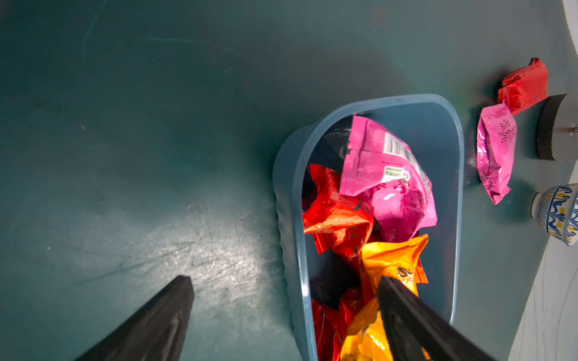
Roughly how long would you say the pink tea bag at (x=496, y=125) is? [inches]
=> 4.9 inches
